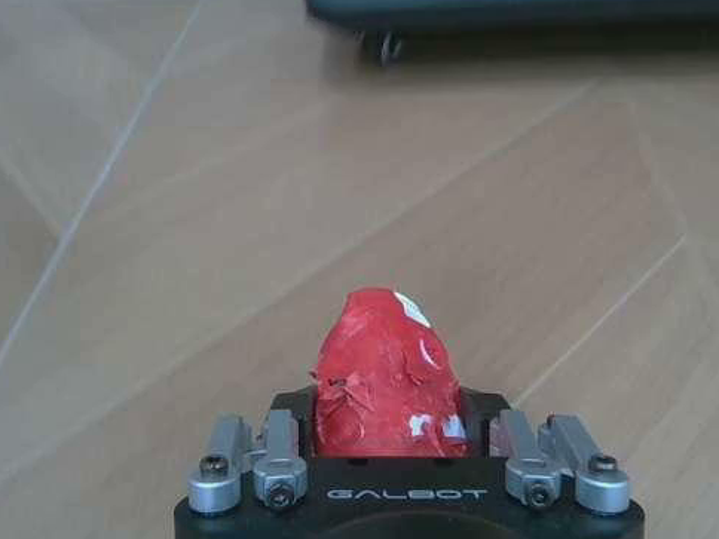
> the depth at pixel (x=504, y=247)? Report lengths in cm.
35.8 centimetres from the camera.
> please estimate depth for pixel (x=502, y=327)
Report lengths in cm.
Its depth is about 31.8 centimetres.
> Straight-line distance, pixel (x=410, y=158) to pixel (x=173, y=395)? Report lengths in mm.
That's roughly 232 millimetres.
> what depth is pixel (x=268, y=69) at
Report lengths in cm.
I'd estimate 52.1 centimetres.
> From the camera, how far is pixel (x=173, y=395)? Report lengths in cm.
Maybe 30.0 centimetres.
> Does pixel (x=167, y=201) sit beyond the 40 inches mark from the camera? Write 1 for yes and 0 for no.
0
